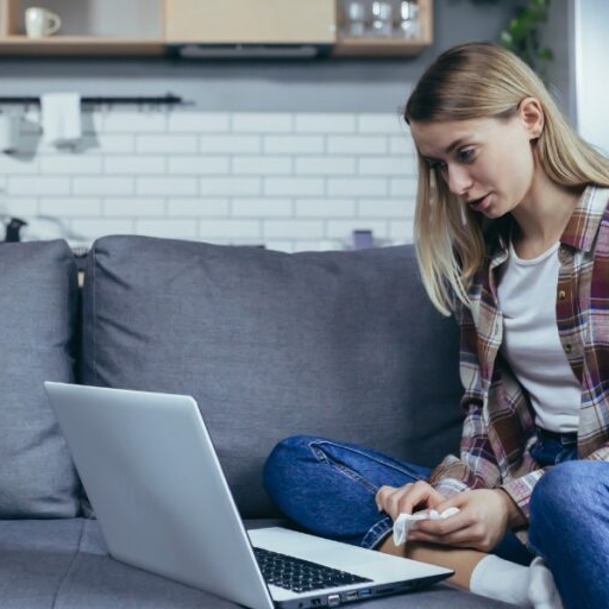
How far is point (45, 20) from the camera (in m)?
4.27
